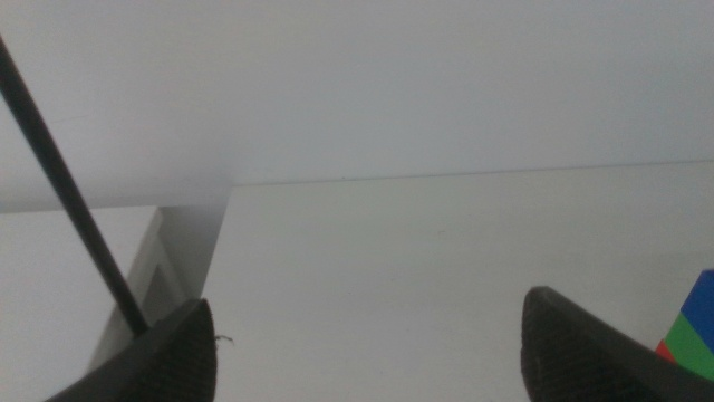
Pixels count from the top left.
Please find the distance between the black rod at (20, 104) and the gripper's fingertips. 15.8 in
